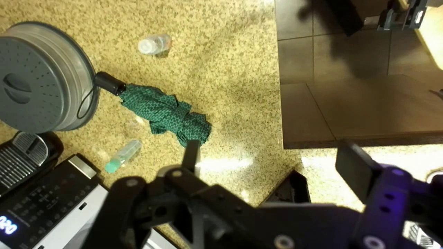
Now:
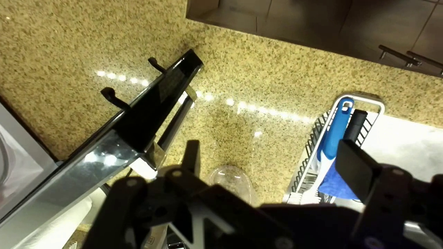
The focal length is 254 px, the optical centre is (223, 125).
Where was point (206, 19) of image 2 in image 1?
[298, 144]
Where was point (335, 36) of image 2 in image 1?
[385, 73]
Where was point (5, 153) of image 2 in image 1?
out of view
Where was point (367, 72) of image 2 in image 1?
out of view
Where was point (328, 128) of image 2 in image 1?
hidden
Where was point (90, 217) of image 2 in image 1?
out of view
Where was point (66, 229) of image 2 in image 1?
out of view
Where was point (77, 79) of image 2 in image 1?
hidden
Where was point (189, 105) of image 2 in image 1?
hidden
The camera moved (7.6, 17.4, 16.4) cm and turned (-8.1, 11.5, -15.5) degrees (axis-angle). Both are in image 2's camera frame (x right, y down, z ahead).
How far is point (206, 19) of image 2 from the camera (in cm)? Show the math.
Same point in image 1: (298, 144)
Lens distortion: small
With the camera's turn undone = (298, 144) rotated by (8.1, -11.5, 15.5) degrees = (243, 120)
Disparity in y = 120 - 19 = 101 px
Pixels from centre = 120 - 125 = -5 px
Depth = (focal length * move down - pixels from centre * move ahead) / disparity = (254 * 17.4 - (-5) * 16.4) / 101 = (4419.6 - (-82)) / 101 = 4501.6 / 101 = 44.6 cm
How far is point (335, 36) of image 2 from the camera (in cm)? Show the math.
Same point in image 1: (385, 73)
Lens distortion: small
With the camera's turn undone = (385, 73) rotated by (8.1, -11.5, 15.5) degrees = (336, 78)
Disparity in y = 78 - 36 = 42 px
Pixels from centre = 78 - 125 = -47 px
Depth = (focal length * move down - pixels from centre * move ahead) / disparity = (254 * 17.4 - (-47) * 16.4) / 42 = (4419.6 - (-770.8)) / 42 = 5190.4 / 42 = 123.6 cm
